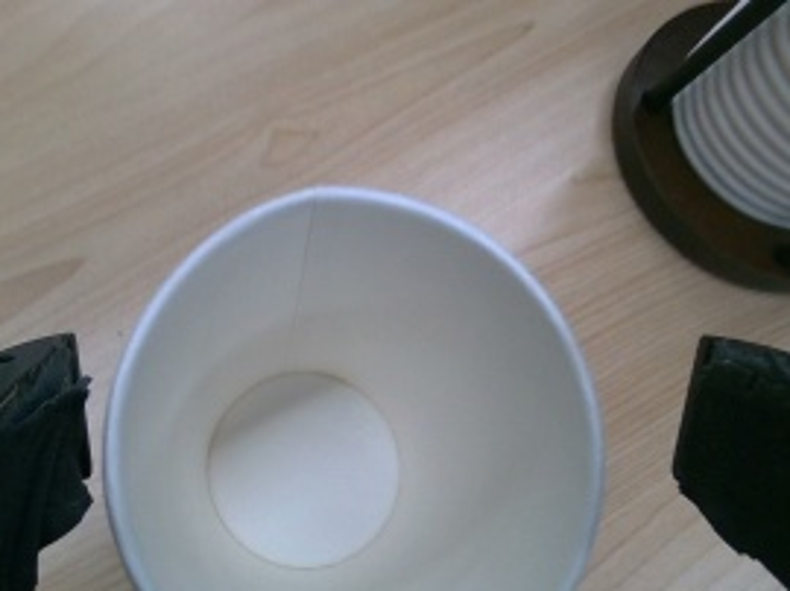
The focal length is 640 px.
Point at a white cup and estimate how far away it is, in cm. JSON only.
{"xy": [352, 428], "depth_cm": 18.3}
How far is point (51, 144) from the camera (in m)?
0.20
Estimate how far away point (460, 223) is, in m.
0.10
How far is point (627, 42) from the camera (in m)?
0.23
